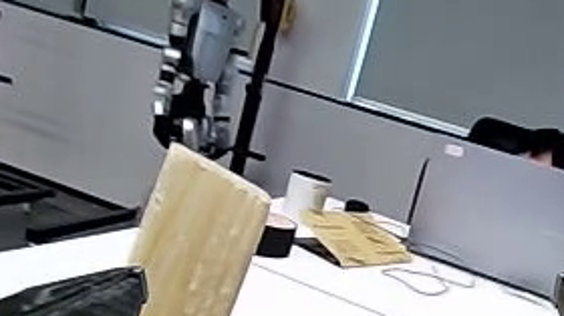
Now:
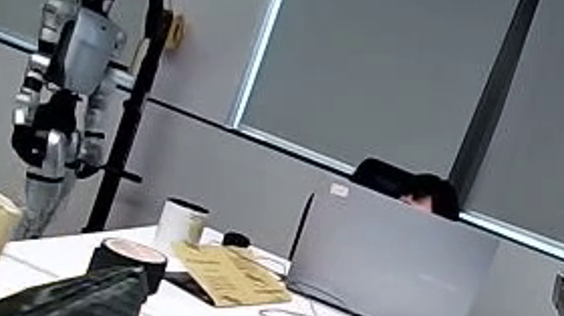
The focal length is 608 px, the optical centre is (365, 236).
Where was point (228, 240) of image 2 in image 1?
[349, 207]
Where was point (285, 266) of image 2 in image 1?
[404, 229]
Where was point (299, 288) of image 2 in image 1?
[419, 249]
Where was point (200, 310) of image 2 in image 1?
[328, 271]
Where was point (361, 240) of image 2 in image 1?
[479, 199]
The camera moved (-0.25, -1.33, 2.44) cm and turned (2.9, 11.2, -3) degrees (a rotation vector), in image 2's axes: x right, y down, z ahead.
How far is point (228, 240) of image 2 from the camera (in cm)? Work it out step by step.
Same point in image 1: (349, 207)
Lens distortion: small
Corrected for the turn = (349, 207) rotated by (-2.9, -11.2, 3) degrees = (229, 234)
Parallax in y = 234 − 240 = -6 px, too small to triangulate
Estimated depth ≈ 121.4 cm
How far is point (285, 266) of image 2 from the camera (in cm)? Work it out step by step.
Same point in image 1: (404, 229)
Lens distortion: small
Corrected for the turn = (404, 229) rotated by (-2.9, -11.2, 3) degrees = (284, 259)
Parallax in y = 259 − 266 = -7 px, too small to triangulate
Estimated depth ≈ 123.2 cm
